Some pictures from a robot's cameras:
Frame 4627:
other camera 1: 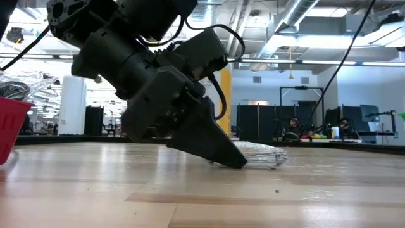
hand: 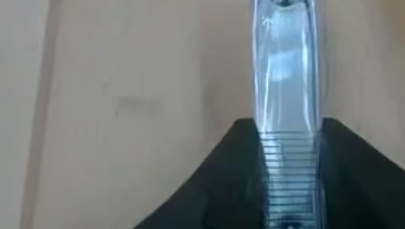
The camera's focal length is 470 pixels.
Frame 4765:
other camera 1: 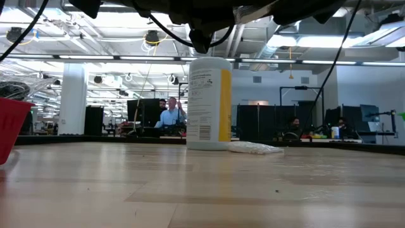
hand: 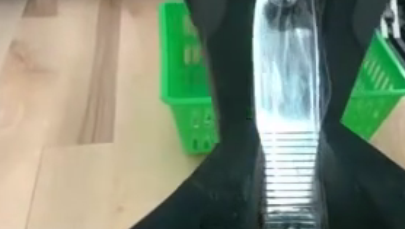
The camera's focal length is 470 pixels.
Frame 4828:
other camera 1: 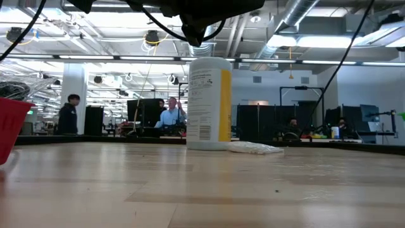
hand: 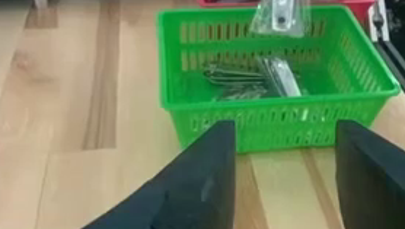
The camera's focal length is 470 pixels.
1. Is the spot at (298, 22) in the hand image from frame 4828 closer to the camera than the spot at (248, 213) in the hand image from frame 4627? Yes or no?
No
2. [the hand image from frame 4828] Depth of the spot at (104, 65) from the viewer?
Roughly 16.0 inches
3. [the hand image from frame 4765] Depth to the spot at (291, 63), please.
Roughly 4.2 inches
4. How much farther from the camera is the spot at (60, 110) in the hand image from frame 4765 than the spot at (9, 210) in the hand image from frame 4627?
8.9 inches
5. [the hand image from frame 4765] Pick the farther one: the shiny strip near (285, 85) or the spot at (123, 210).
The spot at (123, 210)
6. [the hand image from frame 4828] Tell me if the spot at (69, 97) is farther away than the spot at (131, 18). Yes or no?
No
